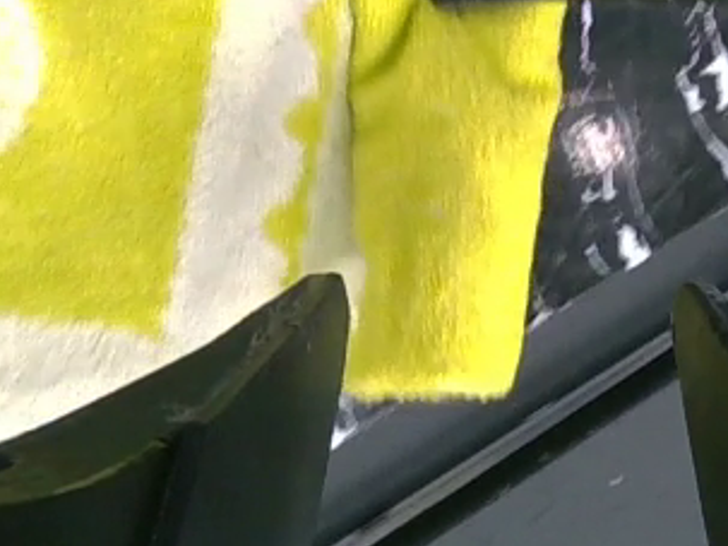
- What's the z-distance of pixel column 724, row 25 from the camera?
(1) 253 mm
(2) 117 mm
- (1)
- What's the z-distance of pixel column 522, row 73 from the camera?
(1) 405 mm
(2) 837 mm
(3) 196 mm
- (3)
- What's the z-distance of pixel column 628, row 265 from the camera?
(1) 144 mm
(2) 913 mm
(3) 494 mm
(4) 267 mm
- (4)
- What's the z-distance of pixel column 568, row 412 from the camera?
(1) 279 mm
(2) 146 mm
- (1)
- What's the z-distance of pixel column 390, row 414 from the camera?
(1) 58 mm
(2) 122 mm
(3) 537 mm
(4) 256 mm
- (4)
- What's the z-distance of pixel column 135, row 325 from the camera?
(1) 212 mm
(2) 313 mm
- (1)
